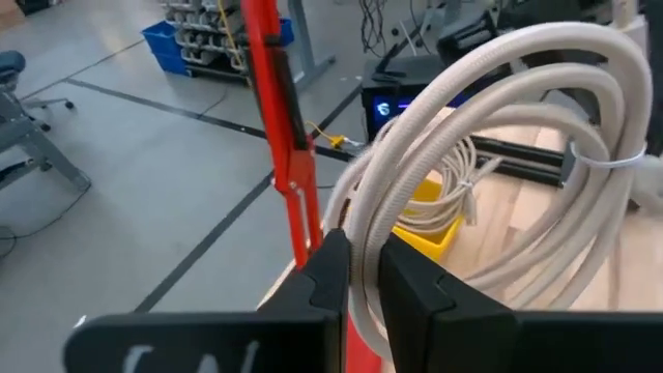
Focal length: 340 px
The spot at [512, 193] is how far from the camera? (Unit: millimeters) A rough figure will do. Tell me briefly.
The camera is 585 mm from the spot at [512, 193].

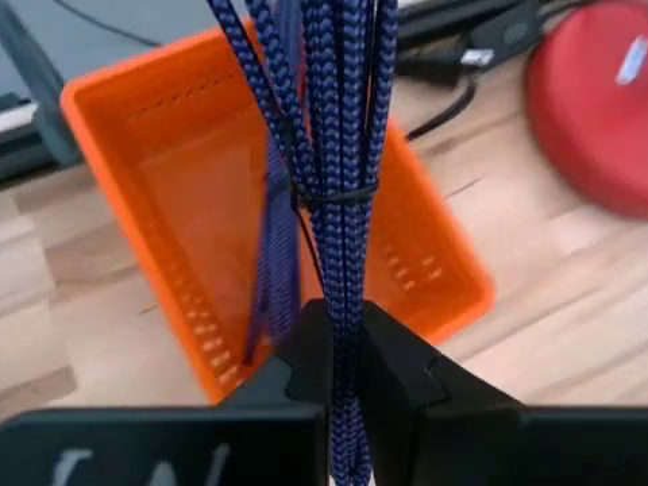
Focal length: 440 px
The spot at [384, 382] is how far from the camera? (Unit: millimeters) A rough figure will do. Tell me briefly.
The camera is 75 mm from the spot at [384, 382].

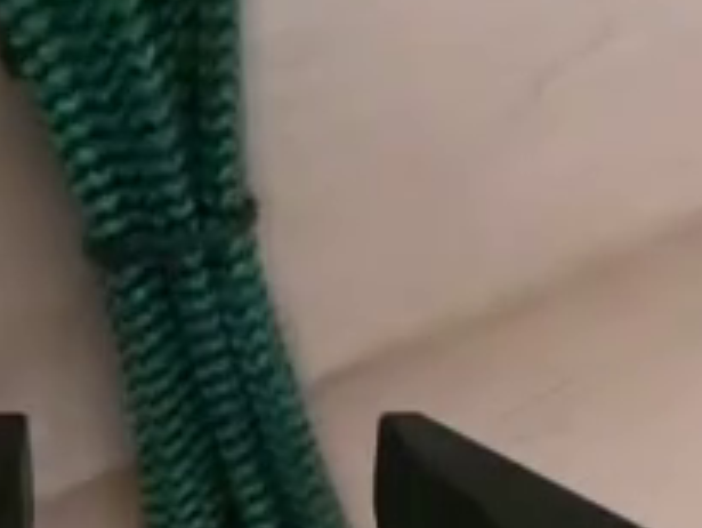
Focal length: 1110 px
The spot at [248, 502] is how far from the camera? (Unit: millimeters) A rough figure will do. Tell me briefly.
The camera is 116 mm from the spot at [248, 502].

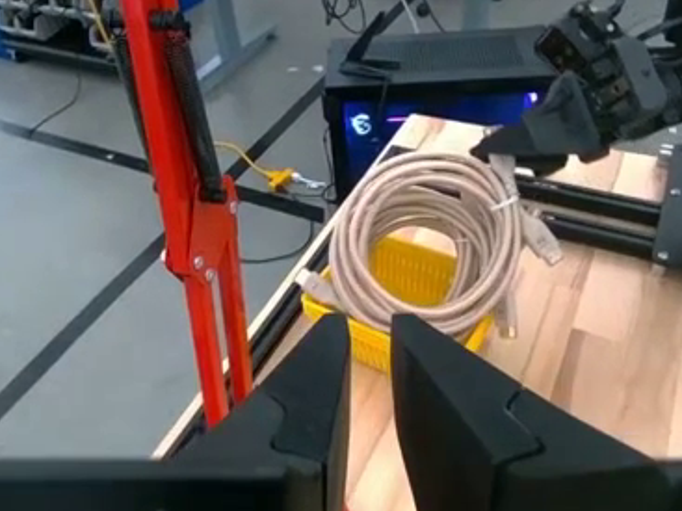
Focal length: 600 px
The spot at [153, 303] is how far from the camera? (Unit: millimeters) A rough figure will do. Tell me briefly.
The camera is 1817 mm from the spot at [153, 303].

